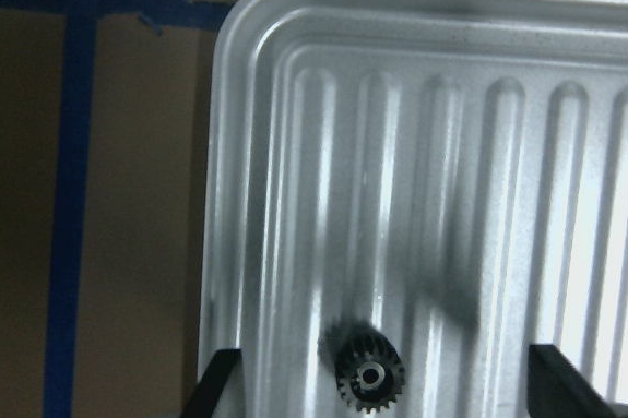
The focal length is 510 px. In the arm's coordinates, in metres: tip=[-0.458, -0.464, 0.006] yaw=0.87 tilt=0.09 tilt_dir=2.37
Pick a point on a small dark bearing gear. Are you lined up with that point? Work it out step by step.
Small dark bearing gear: pixel (367, 377)
Spot straight below the gripper: (382, 361)
Offset right in the picture: about -0.005 m
Offset up in the picture: about -0.005 m
Picture right, in the arm's axes = (cos(yaw), sin(yaw)) = (cos(0.87), sin(0.87)) = (0.645, 0.764)
Picture up, in the arm's axes = (-sin(yaw), cos(yaw)) = (-0.764, 0.645)
Move = offset right * picture right + offset up * picture up = -0.005 * (0.645, 0.764) + (-0.005) * (-0.764, 0.645) = (0.001, -0.007) m
Target = tip + move = (-0.458, -0.464) + (0.001, -0.007) = (-0.457, -0.471) m
Length of the move = sqrt(0.001^2 + (-0.007)^2) = 0.007 m
Lined up (within 0.02 m)? 0.007 < 0.02, so yes
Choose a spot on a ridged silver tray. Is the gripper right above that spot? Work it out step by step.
Ridged silver tray: pixel (322, 26)
Spot straight below the gripper: (382, 361)
Offset right in the picture: about -0.017 m
Offset up in the picture: about 0.106 m
Picture right, in the arm's axes = (cos(yaw), sin(yaw)) = (cos(0.87), sin(0.87)) = (0.645, 0.764)
Picture up, in the arm's axes = (-sin(yaw), cos(yaw)) = (-0.764, 0.645)
Move = offset right * picture right + offset up * picture up = -0.017 * (0.645, 0.764) + 0.106 * (-0.764, 0.645) = (-0.092, 0.055) m
Target = tip + move = (-0.458, -0.464) + (-0.092, 0.055) = (-0.550, -0.409) m
Length of the move = sqrt((-0.092)^2 + 0.055^2) = 0.107 m
Lined up (within 0.02 m)? 0.107 >= 0.02, so no
